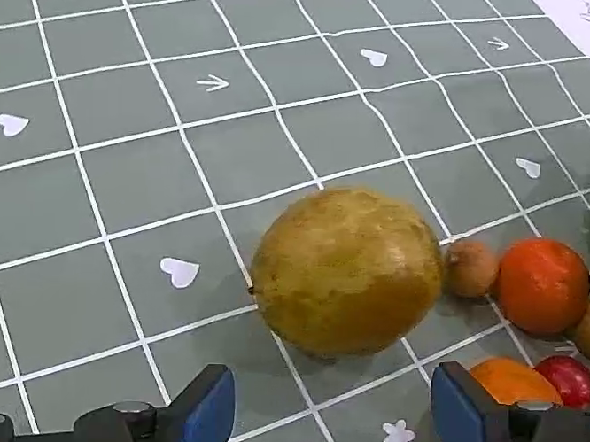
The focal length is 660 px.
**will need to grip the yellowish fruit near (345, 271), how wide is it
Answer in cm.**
Around 6.3 centimeters across.

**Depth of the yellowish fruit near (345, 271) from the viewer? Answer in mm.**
Its depth is about 216 millimeters.

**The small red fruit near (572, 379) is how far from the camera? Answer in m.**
I'd say 0.253 meters.

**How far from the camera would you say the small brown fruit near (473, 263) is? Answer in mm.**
277 millimeters, roughly.

